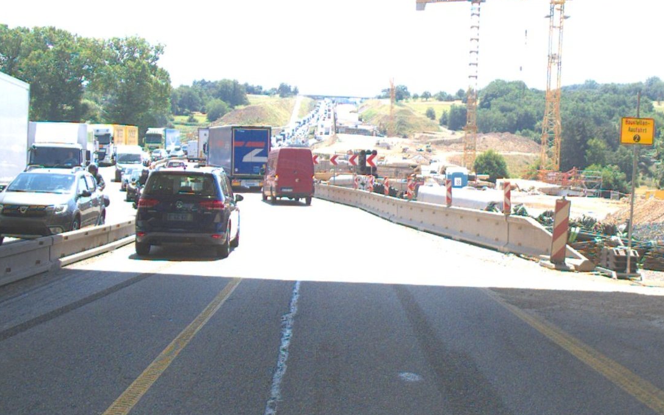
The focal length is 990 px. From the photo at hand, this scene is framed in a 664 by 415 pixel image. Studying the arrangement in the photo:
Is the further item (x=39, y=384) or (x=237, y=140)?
(x=237, y=140)

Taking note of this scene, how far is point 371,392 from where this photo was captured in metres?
7.19

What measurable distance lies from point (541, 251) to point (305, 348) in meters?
11.6

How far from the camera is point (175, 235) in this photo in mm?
17716

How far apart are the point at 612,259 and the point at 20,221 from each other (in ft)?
37.2

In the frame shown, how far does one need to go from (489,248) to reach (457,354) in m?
14.2

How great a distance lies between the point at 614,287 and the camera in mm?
14746

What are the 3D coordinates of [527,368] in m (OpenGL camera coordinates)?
(1.64, -1.29, -8.24)

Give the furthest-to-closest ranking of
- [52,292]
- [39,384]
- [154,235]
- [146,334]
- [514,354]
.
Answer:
[154,235] → [52,292] → [146,334] → [514,354] → [39,384]

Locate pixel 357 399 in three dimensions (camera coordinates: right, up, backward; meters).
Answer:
(0.19, -1.29, -7.01)

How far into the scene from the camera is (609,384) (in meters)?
7.60

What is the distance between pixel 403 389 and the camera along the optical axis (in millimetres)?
7355

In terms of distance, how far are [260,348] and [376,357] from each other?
45.9 inches

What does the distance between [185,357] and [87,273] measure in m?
7.44

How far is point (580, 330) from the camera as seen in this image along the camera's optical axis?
1034cm

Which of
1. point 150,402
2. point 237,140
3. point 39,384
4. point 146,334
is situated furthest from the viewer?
point 237,140

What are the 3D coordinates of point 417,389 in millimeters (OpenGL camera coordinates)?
(641, -1293, -7355)

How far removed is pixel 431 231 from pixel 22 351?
20660mm

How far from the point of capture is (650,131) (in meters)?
16.8

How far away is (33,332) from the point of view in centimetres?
987

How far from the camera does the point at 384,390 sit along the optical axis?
286 inches

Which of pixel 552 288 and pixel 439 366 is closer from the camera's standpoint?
pixel 439 366

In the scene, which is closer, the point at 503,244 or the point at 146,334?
the point at 146,334
